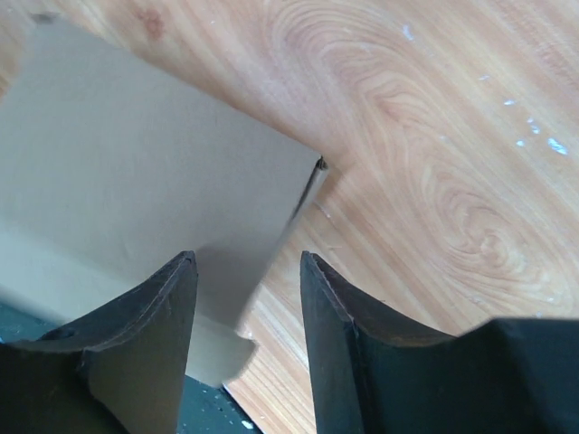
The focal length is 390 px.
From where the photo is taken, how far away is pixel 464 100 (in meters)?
0.18

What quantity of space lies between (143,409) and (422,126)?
0.529 feet

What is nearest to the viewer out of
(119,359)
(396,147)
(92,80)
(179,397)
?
(119,359)

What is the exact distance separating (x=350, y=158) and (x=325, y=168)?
0.53 inches

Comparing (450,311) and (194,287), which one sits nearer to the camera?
(194,287)

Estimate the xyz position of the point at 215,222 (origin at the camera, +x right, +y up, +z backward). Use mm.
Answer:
(-31, -2, -161)

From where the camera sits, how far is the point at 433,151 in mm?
184

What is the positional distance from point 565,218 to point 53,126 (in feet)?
0.73

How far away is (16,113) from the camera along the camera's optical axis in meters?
0.15

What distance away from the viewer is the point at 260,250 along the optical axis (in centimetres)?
16.4

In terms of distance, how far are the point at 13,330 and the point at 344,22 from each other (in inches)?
11.29

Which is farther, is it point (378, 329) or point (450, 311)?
point (450, 311)

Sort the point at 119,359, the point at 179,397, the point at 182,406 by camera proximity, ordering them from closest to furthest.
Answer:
the point at 119,359
the point at 179,397
the point at 182,406

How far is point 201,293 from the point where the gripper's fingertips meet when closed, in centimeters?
2.0

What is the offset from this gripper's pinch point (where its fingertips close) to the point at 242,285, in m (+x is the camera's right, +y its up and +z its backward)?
(0.002, -0.011, -0.012)

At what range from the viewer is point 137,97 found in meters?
0.16

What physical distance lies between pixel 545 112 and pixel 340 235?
101 millimetres

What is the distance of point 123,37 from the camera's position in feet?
0.66

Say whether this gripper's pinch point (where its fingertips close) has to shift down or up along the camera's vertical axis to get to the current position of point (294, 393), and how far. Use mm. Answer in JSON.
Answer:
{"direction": "down", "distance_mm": 85}

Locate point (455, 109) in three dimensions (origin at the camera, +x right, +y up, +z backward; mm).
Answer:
(72, 47, -179)

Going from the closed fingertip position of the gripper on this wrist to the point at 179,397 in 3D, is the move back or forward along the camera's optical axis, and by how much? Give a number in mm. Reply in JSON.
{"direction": "back", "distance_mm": 33}

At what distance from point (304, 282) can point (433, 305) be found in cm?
9.5

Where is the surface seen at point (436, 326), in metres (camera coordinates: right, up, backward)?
(0.072, -0.055, -0.201)

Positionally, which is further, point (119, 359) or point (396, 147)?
point (396, 147)

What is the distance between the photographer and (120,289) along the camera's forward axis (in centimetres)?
14.6

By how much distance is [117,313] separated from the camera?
0.273ft

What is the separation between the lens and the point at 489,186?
18.3cm
